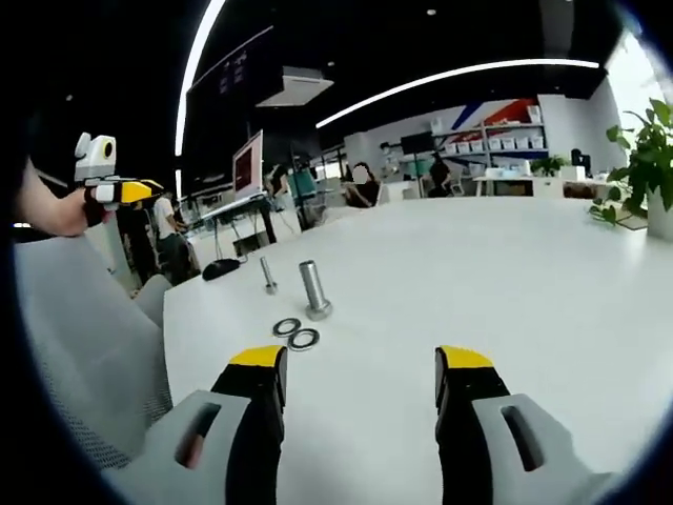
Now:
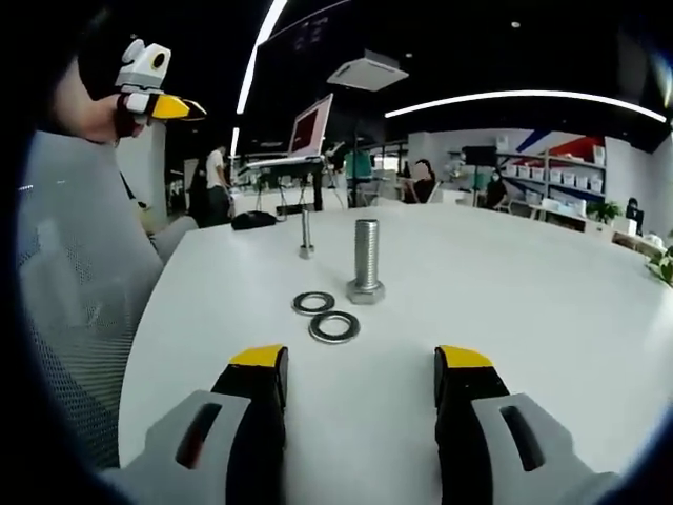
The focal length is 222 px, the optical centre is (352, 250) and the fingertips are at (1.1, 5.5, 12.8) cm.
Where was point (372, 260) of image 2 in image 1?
[318, 289]
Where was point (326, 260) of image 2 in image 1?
[288, 292]
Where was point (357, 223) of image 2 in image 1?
[300, 266]
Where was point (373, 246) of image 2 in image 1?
[316, 280]
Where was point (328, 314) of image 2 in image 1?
[297, 332]
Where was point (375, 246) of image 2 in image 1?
[318, 279]
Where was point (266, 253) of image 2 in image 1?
[238, 295]
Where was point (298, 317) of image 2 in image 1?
[279, 339]
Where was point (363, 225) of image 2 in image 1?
[305, 267]
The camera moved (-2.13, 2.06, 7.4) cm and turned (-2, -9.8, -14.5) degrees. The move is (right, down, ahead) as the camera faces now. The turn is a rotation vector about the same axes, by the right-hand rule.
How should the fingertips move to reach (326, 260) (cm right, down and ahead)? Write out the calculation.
In image 1: (288, 292)
Lens distortion: too large to triangulate
Depth by eye ≈ 26.7 cm
Right of the camera = (x - centre x) · depth / focal length = (326 - 352) · 26.7 / 222 = -3.1 cm
Down from the camera = (y - centre y) · depth / focal length = (260 - 250) · 26.7 / 222 = 1.2 cm
Offset = (right, down, depth) - fingertips = (-3.1, 1.2, 26.7) - (1.1, 5.5, 12.8) = (-4.2, -4.3, 13.9) cm
Is that point where the fingertips would close? no
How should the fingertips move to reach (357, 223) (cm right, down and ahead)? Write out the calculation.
In image 1: (300, 266)
Lens distortion: small
With the camera's turn undone = (300, 266) rotated by (2, 9.8, 14.5) degrees = (337, 250)
Disparity in y = 250 - 223 = 27 px
Pixels from centre = 250 - 250 = 0 px
Depth = (focal length · move down - pixels from centre · move ahead) / disparity = (222 · 2.06 - 0 · 7.4) / 27 = (457.32 - 0) / 27 = 457.32 / 27 = 16.9 cm
Right of the camera = (x - centre x) · depth / focal length = (357 - 352) · 16.9 / 222 = 0.4 cm
Down from the camera = (y - centre y) · depth / focal length = (223 - 250) · 16.9 / 222 = -2.1 cm
Offset = (right, down, depth) - fingertips = (0.4, -2.1, 16.9) - (1.1, 5.5, 12.8) = (-0.7, -7.6, 4.1) cm
Is that point where the fingertips would close? no
